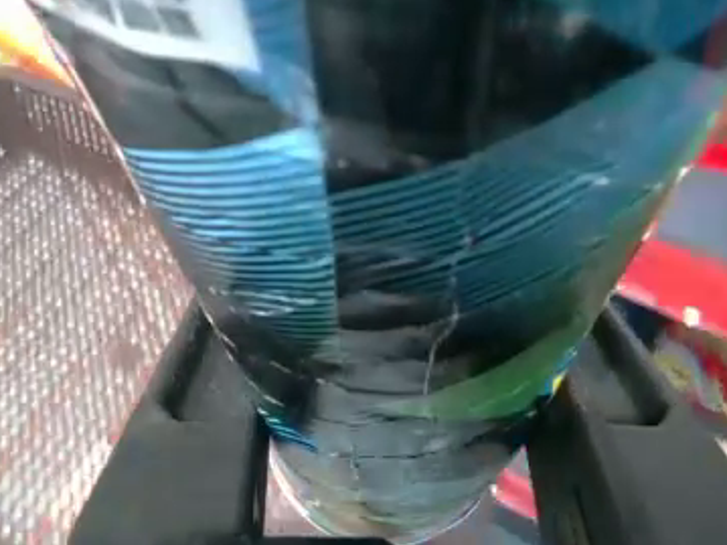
- At what distance from the camera does the spot at x=158, y=272 appear in centimetres? Tell me briefly.
- Looks like 57.5 centimetres.
- What depth would a depth sensor at the camera report for the spot at x=547, y=363 in centimetres? Tell me briefly.
- Approximately 7.2 centimetres.
- Need to know the nearer one: the spot at x=582, y=491 or the spot at x=480, y=302. Tell me briefly.
- I'd say the spot at x=480, y=302.
